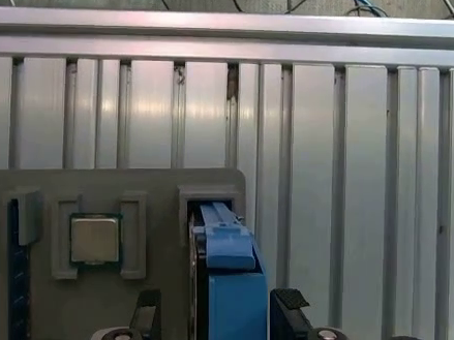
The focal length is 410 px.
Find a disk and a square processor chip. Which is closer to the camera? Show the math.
Disk: at (232, 292), depth ~ 14.2 cm
Square processor chip: at (95, 240), depth ~ 28.0 cm
Comparison: 14.2 < 28.0
Answer: disk
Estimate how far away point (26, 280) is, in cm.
28.6
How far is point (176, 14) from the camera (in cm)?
30.4
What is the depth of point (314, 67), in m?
0.307
